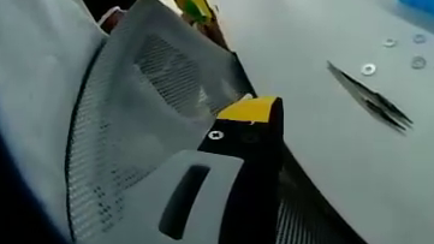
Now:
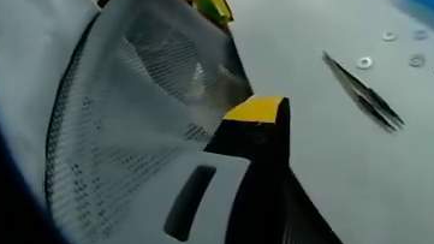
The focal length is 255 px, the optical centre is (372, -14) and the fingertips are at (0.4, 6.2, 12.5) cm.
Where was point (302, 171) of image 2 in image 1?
[318, 177]
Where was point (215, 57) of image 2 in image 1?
[221, 74]
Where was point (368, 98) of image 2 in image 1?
[376, 102]
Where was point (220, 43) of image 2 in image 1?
[226, 62]
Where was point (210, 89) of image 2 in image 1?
[218, 106]
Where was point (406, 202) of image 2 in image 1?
[421, 200]
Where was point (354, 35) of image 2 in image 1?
[354, 44]
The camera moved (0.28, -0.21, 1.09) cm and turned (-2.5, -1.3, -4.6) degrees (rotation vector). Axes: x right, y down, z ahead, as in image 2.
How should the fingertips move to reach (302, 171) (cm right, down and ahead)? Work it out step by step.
In image 1: (318, 177)
Lens distortion: large, but it mostly cancels out here
Without the rotation = (318, 177) rotated by (2.5, 1.3, 4.6) degrees = (311, 155)
Parallax in y = 155 - 171 = -16 px
Pixels from centre = 155 - (-14) = 169 px
Depth = (focal length × move down - pixels from centre × move ahead) / parallax = (255 × (-0.21) - 169 × 1.09) / (-16) = (-53.55 - 184.21) / (-16) = -237.76 / (-16) = 14.9 cm
Right of the camera ≈ -5.3 cm
Down from the camera ≈ 13.9 cm
From the fingertips = (right, down, depth) - fingertips = (-5.3, 13.9, 14.9) - (0.4, 6.2, 12.5) = (-5.7, 7.7, 2.4) cm
If I closed now, would that point be between the fingertips? no
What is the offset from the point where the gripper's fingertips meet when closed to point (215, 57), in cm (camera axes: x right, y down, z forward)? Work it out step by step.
In image 1: (221, 74)
Lens distortion: too large to triangulate
Estimated depth ≈ 26.9 cm
Right of the camera ≈ -19.9 cm
Down from the camera ≈ 9.0 cm
From the fingertips = (right, down, depth) - fingertips = (-19.9, 9.0, 26.9) - (0.4, 6.2, 12.5) = (-20.3, 2.8, 14.4) cm
If I closed now, would that point be between the fingertips? no
